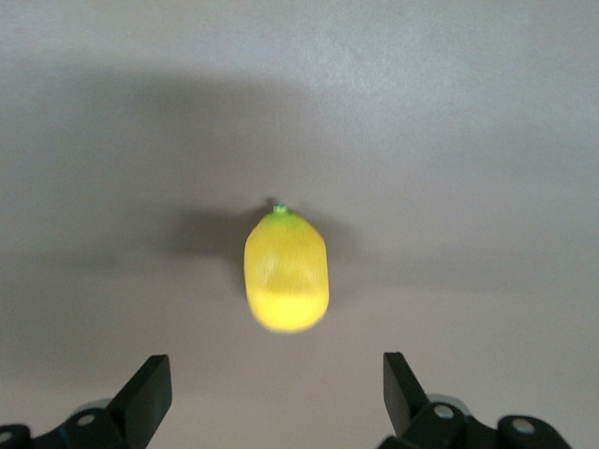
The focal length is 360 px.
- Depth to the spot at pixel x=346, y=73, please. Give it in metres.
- Roughly 0.236 m from the viewpoint.
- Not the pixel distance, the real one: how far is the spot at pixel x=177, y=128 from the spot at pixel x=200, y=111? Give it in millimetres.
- 20 mm or so.
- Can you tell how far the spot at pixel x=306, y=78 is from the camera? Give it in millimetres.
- 236 mm.
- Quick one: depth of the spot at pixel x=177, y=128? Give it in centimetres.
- I'd say 24.6 cm.
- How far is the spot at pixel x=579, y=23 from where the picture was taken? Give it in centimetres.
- I'd say 22.9 cm.
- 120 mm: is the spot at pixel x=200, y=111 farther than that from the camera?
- Yes.
